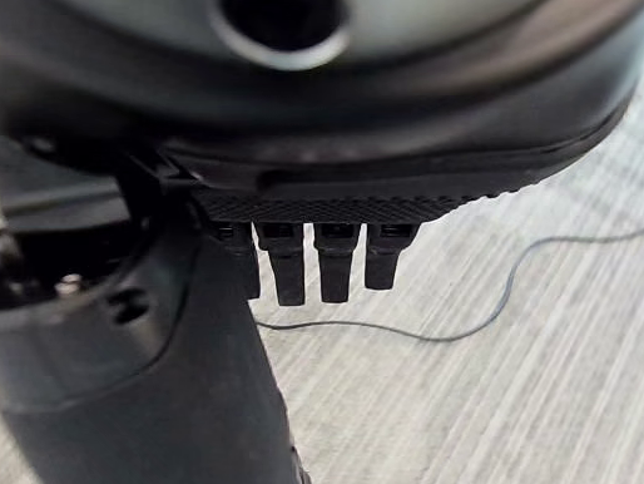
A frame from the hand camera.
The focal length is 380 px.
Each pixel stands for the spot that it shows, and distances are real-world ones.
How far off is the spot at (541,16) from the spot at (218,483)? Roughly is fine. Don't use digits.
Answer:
Nine centimetres
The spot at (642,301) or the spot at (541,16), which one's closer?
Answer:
The spot at (541,16)
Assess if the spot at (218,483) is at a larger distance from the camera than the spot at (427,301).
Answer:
No
